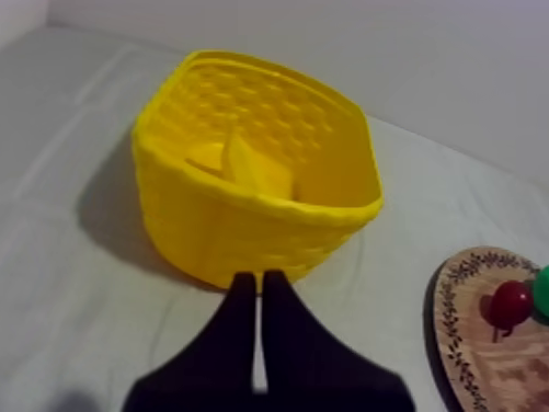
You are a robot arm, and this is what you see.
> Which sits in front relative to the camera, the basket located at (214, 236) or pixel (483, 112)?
The basket located at (214, 236) sits closer.
